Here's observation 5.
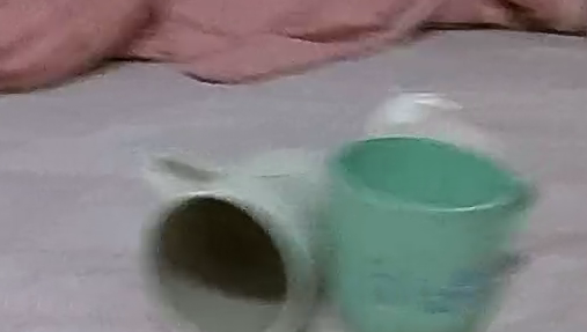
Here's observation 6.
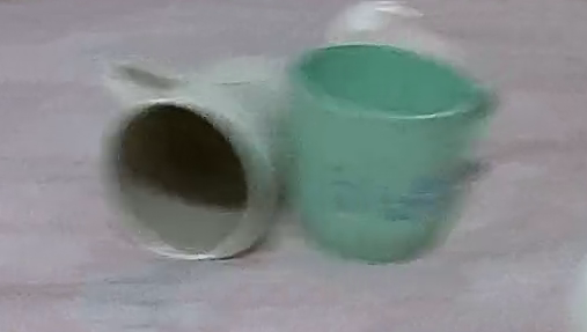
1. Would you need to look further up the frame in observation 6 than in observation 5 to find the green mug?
yes
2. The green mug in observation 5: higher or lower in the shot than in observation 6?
lower
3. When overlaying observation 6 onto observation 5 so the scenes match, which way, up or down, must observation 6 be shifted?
down
